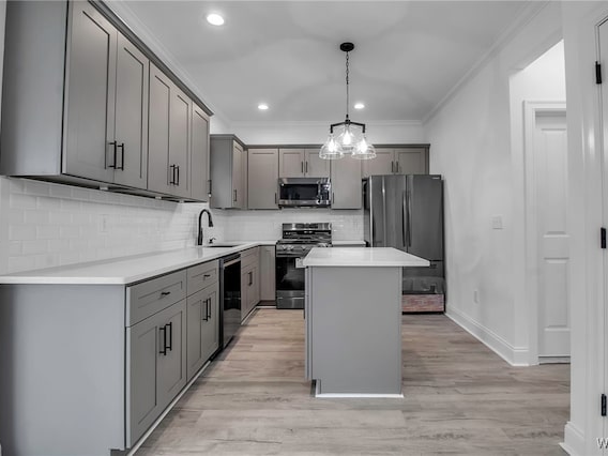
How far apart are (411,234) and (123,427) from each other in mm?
3510

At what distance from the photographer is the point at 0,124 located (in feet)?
5.15

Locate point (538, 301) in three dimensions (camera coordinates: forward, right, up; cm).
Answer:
(263, 198, -62)

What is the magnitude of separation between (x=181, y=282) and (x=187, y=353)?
49cm

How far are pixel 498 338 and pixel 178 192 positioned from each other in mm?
3058

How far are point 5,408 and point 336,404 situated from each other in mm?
1687

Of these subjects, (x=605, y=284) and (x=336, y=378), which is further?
(x=336, y=378)

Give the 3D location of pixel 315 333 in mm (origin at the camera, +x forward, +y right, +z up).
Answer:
(2169, 79, -709)

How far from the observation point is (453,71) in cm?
326

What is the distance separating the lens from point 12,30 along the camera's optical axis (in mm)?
1586

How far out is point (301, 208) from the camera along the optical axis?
508 cm

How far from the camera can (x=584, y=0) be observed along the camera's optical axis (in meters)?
1.49

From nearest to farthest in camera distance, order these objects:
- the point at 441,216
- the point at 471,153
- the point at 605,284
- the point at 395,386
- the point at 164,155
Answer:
the point at 605,284
the point at 395,386
the point at 164,155
the point at 471,153
the point at 441,216

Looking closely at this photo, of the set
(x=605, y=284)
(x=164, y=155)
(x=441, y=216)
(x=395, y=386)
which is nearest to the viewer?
(x=605, y=284)

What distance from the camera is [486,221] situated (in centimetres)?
305

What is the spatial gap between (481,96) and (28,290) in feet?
12.3

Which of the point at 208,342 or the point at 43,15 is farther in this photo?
the point at 208,342

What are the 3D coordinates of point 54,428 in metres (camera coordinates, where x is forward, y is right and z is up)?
(1.54, -1.15, -0.93)

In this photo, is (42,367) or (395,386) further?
(395,386)

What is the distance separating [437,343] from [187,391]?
2.24 metres

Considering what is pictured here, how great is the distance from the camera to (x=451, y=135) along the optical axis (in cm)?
389

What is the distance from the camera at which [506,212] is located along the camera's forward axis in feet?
8.77

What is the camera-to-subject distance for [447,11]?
235cm
